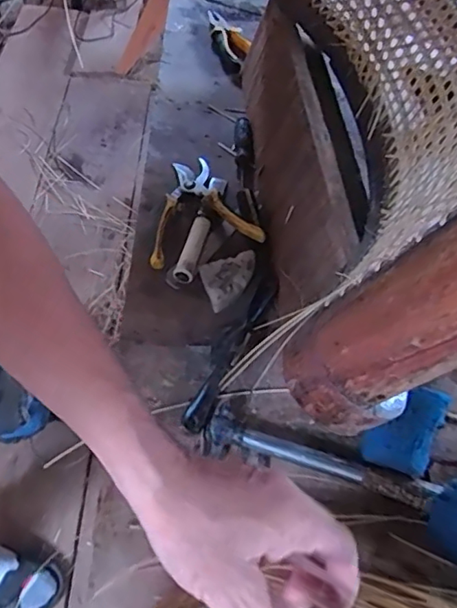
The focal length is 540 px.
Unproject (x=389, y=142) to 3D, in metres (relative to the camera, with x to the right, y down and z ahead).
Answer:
(0.165, -0.171, 0.567)

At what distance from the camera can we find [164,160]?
746 mm

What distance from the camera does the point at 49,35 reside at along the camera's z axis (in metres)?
1.97

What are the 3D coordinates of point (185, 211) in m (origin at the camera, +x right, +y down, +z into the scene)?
(-0.058, -0.125, 0.696)

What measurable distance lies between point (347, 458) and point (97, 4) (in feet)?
6.93

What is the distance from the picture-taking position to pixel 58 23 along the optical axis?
204.2 cm

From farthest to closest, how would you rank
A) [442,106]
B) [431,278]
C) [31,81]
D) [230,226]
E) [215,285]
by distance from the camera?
1. [31,81]
2. [230,226]
3. [215,285]
4. [442,106]
5. [431,278]

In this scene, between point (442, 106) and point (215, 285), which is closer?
point (442, 106)

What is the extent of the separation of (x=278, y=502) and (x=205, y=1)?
3.026 ft

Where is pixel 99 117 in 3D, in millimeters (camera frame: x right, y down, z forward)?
(-442, -646, 1743)

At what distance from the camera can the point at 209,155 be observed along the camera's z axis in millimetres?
755

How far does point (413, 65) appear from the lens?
55.0 cm

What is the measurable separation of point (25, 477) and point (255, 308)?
2.756 ft

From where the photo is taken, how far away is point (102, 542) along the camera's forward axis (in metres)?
0.51

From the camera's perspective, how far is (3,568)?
1067 mm

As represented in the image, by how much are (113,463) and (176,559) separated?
0.06m

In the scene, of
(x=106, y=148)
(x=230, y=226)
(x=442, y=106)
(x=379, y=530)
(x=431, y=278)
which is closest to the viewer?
(x=431, y=278)

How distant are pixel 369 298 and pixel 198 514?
0.16 m

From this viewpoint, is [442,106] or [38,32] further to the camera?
[38,32]

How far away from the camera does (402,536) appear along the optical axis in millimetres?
553

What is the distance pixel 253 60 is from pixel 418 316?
645 mm

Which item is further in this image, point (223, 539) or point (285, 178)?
point (285, 178)

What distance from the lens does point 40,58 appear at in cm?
194.7
